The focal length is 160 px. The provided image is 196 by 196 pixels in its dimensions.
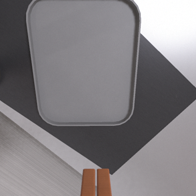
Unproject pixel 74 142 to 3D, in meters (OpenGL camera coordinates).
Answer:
(-0.067, -0.127, -0.466)

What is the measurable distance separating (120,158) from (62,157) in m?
0.172

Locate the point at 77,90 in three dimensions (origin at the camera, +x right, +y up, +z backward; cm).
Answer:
(-5.2, 1.9, -41.0)

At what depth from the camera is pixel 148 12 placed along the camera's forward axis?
1.171 ft

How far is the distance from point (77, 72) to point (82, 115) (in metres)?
0.114

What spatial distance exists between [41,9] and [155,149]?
463 millimetres

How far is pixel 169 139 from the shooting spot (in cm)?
46.9

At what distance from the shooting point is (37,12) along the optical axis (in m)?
0.349

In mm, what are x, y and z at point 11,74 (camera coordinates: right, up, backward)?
(-211, 56, -396)

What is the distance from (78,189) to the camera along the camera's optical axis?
2.782 feet

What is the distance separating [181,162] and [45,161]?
23.96 inches

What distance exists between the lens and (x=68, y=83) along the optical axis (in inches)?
15.89

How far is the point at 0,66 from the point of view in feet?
1.275

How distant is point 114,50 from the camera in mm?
379

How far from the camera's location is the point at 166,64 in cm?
39.6

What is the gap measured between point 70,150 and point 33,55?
0.277 metres

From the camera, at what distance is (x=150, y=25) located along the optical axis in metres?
0.366
